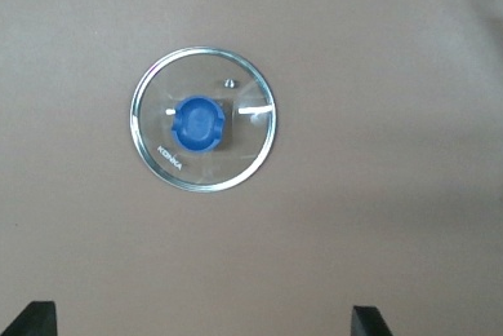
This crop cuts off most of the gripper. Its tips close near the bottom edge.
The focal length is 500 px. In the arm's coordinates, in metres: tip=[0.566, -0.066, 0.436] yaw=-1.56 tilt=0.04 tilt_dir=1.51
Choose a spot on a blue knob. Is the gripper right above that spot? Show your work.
Blue knob: pixel (199, 116)
Going straight down, the gripper lands at: (242, 165)
Gap right in the picture ≈ -0.044 m
Gap up in the picture ≈ 0.061 m
Picture right, in the arm's axes = (cos(yaw), sin(yaw)) = (cos(-1.56), sin(-1.56)) = (0.011, -1.000)
Picture up, in the arm's axes = (-sin(yaw), cos(yaw)) = (1.000, 0.011)
Move = gap right × picture right + gap up × picture up = -0.044 × (0.011, -1.000) + 0.061 × (1.000, 0.011) = (0.061, 0.045) m
Target = tip + move = (0.566, -0.066) + (0.061, 0.045) = (0.627, -0.021) m
Distance to move = √(0.061² + 0.045²) = 0.076 m
Lined up (within 0.02 m)? 0.076 ≥ 0.02, so no
